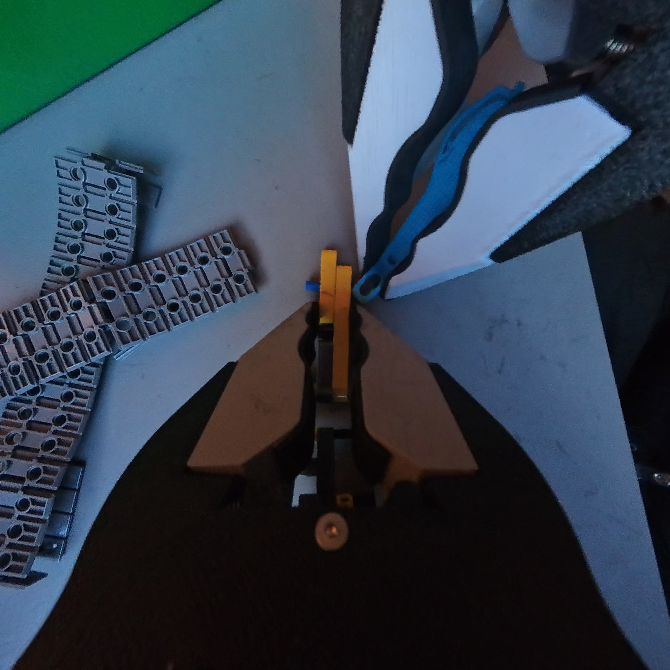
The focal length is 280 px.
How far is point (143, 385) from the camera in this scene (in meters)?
0.15

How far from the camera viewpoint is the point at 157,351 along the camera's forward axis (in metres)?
0.15

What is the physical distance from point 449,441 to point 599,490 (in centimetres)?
16.1

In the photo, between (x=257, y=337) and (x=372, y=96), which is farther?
(x=257, y=337)

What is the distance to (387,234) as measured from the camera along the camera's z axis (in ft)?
0.43

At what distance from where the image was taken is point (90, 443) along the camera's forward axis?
0.14 metres

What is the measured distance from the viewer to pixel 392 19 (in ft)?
0.24

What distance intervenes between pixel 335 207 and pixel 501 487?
14.6cm

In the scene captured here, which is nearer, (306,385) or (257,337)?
(306,385)

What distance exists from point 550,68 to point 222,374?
204 mm

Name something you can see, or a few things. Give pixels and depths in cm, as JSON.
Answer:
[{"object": "small blue pin", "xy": [311, 286], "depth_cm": 14.7}, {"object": "green plate", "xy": [54, 47], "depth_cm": 13.1}]

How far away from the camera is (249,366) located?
93 millimetres

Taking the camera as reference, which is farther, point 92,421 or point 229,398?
point 92,421

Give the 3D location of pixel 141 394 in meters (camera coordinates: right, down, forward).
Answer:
(-0.102, 0.031, 0.148)

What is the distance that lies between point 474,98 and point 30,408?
287mm

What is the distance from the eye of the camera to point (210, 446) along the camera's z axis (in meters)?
0.07

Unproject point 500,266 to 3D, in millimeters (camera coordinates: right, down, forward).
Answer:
(94, -39, 160)

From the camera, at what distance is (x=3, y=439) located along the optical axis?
0.13m
